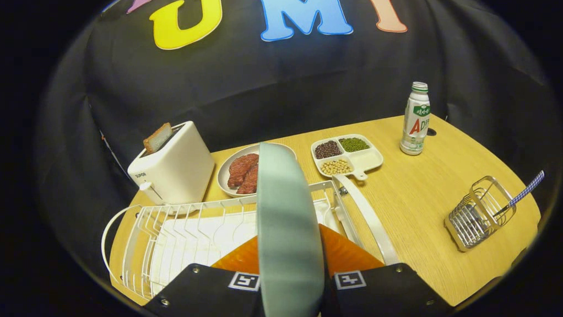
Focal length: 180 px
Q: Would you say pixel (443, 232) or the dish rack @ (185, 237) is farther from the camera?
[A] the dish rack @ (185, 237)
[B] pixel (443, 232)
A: A
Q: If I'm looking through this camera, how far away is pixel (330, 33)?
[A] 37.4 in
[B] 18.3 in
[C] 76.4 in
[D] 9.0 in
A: B
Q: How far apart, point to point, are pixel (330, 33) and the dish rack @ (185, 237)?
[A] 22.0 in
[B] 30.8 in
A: B
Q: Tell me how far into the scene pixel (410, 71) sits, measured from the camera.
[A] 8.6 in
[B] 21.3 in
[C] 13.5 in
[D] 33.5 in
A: B
